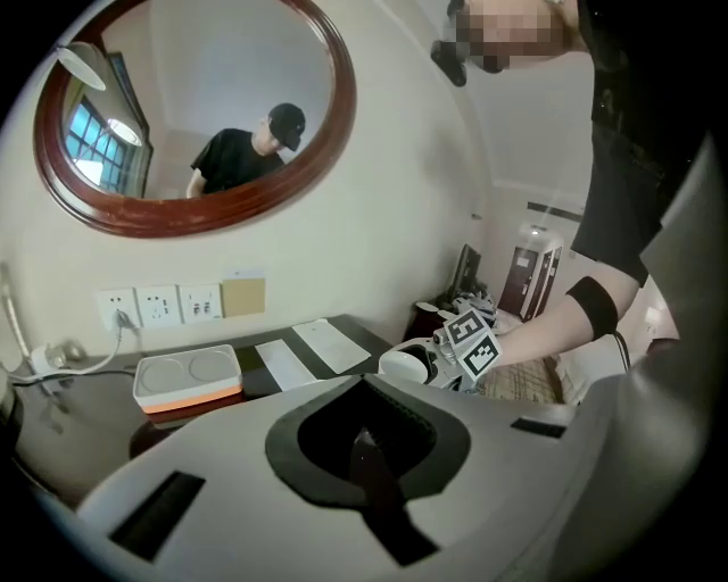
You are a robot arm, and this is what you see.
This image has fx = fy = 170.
Input: In three-dimensional space, how far apart are the surface at (490, 262) and the surface at (323, 324)? (Unit: meters) Answer in a sentence.
Output: My estimate is 3.491 m.
Input: For my depth test, please say which of the surface at (490, 262) and the surface at (205, 281) is the farther object. Answer in a sentence.
Output: That would be the surface at (490, 262).
Input: Tell me whether the surface at (440, 347) is closer to the camera than the surface at (323, 324).
Output: Yes
Input: Please report the distance between the lens and the surface at (444, 309). (Unit: meters) Tell me briefly.
Output: 1.144 m.
Input: Work out how far the surface at (338, 265) is from the camera's viewpoint. (Unit: meters) Tell me briefly.
Output: 0.556 m or so.
Input: What is the distance between the camera and the surface at (224, 165)? (Unit: meters) Tell me briefly.
Output: 0.244 m.
Input: Estimate how far the surface at (224, 165) lies from the surface at (205, 281) in the physical scene. (Unit: meters) Answer in a sentence.
Output: I get 0.244 m.
Input: How far is the surface at (338, 265) located from the surface at (440, 347)? (Unit: meters) Tell me briefly.
Output: roughly 0.396 m
